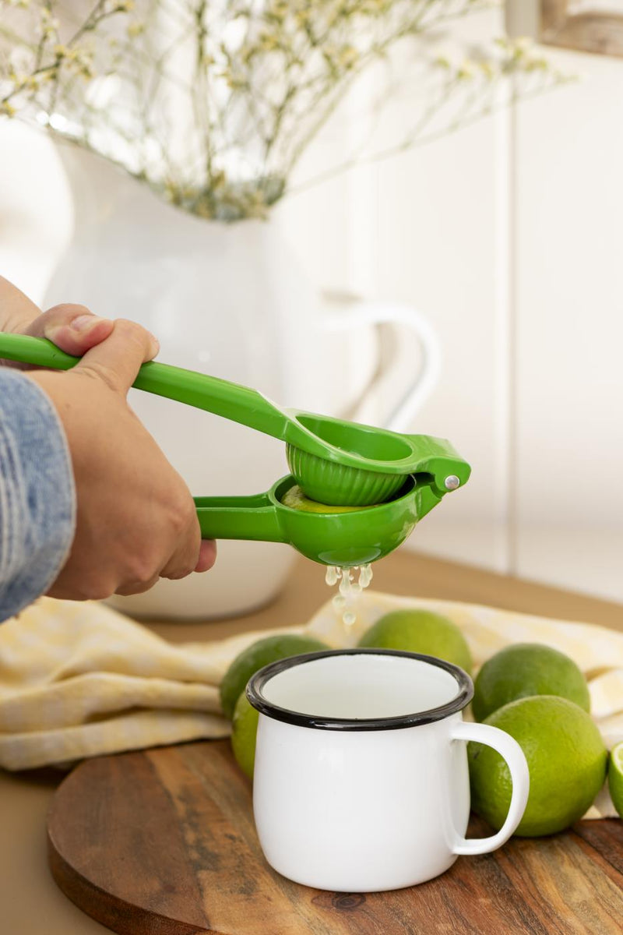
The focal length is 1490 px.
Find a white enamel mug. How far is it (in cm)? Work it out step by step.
Location: (370, 770)
Endpoints: (247, 693), (510, 834)
Apparent size = √((510 - 247)² + (834 - 693)²) = 298 px
Real size ≈ 10.9 cm
Depth = focal length · real size / apparent size = 1490 · 10.9 / 298 = 54.5 cm
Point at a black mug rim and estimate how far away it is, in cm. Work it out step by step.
Location: (357, 721)
Endpoints: (247, 693), (473, 693)
Apparent size = 473 - 247 = 226 px
Real size ≈ 8.3 cm
Depth = focal length · real size / apparent size = 1490 · 8.3 / 226 = 54.7 cm
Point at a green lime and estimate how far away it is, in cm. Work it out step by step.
Location: (548, 763)
Endpoints: (491, 823), (584, 711)
Apparent size = √((584 - 491)² + (823 - 711)²) = 146 px
Real size ≈ 5.7 cm
Depth = focal length · real size / apparent size = 1490 · 5.7 / 146 = 58.2 cm
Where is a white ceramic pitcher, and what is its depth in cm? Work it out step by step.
Location: (229, 340)
Endpoints: (87, 153), (289, 567)
Apparent size = √((289 - 87)² + (567 - 153)²) = 461 px
Real size ≈ 26.4 cm
Depth = focal length · real size / apparent size = 1490 · 26.4 / 461 = 85.3 cm
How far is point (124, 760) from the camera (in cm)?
67.2
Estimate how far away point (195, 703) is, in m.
0.699
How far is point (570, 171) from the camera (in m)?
0.977
